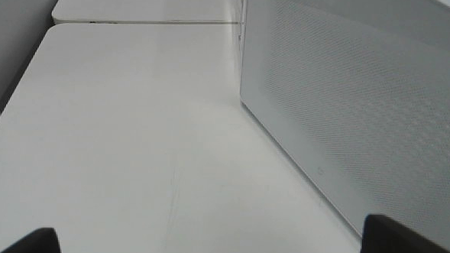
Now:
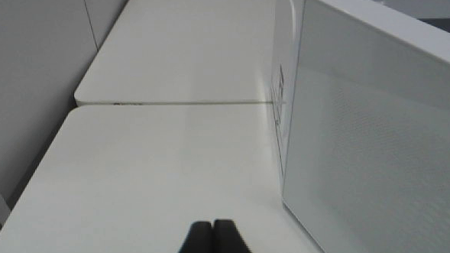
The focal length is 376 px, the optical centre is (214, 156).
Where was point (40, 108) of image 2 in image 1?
[21, 23]
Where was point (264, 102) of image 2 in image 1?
[230, 22]
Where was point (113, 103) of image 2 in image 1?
[89, 21]
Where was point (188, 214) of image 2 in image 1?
[160, 111]
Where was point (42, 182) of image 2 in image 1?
[28, 86]
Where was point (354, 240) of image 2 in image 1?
[290, 117]
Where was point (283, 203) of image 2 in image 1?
[241, 101]
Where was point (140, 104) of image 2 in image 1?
[115, 22]
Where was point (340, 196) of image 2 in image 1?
[281, 82]
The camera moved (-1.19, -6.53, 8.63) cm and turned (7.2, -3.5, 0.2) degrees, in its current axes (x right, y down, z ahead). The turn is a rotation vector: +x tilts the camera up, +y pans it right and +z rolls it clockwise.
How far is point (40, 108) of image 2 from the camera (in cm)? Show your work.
Match in image 1: (21, 23)
Lens distortion: small
Without the rotation = (21, 23) rotated by (-7.2, 3.5, -0.2) degrees = (55, 78)
Disparity in y = 78 − 108 = -30 px
Pixels from centre = 78 − 156 = -78 px
Depth = (focal length × move down − pixels from centre × move ahead) / disparity = (376 × (-6.53) − (-78) × 8.63) / (-30) = (-2455.28 − (-673.14)) / (-30) = -1782.14 / (-30) = 59.4 cm
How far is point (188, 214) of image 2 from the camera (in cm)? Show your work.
Match in image 1: (160, 111)
Lens distortion: small
Without the rotation = (160, 111) rotated by (-7.2, 3.5, -0.2) degrees = (184, 159)
Disparity in y = 159 − 214 = -55 px
Pixels from centre = 159 − 156 = 3 px
Depth = (focal length × move down − pixels from centre × move ahead) / disparity = (376 × (-6.53) − 3 × 8.63) / (-55) = (-2455.28 − 25.89) / (-55) = -2481.17 / (-55) = 45.1 cm
